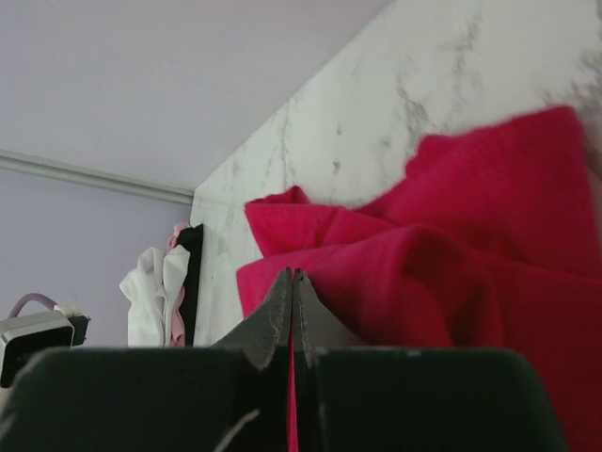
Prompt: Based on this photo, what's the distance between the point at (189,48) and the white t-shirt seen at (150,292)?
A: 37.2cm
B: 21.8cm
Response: A: 37.2cm

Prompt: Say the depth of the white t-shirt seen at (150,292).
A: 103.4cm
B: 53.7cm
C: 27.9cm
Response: B: 53.7cm

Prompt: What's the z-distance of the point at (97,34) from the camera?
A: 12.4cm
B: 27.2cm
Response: B: 27.2cm

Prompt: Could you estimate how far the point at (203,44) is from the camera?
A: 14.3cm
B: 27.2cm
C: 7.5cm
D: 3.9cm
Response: B: 27.2cm

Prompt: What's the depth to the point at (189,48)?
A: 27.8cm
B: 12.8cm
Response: A: 27.8cm

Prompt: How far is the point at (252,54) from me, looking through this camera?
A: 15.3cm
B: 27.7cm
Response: B: 27.7cm

